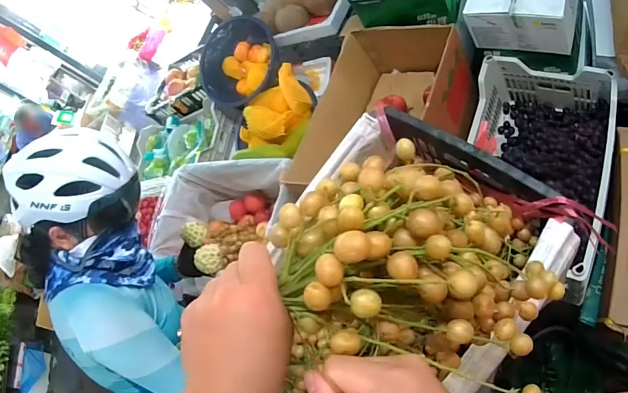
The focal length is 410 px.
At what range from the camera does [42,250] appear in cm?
64.2

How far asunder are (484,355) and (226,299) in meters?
0.304

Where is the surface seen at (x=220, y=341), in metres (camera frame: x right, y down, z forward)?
(-0.064, 0.097, 0.260)

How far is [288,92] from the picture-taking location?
1.332 meters

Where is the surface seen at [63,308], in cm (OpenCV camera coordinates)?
(-44.2, 17.8, 60.3)

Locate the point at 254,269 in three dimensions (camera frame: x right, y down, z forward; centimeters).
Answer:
(-4.1, 5.0, 27.9)

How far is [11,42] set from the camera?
8.046 feet

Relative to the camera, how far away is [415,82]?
118.5 centimetres

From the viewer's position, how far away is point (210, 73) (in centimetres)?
156.8

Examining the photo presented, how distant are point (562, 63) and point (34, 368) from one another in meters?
4.336

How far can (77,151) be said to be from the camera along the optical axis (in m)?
0.598

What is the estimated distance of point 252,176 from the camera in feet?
3.843

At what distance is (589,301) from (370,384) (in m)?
0.885

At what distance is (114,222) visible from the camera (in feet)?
2.231

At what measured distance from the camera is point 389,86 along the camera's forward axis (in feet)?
4.031
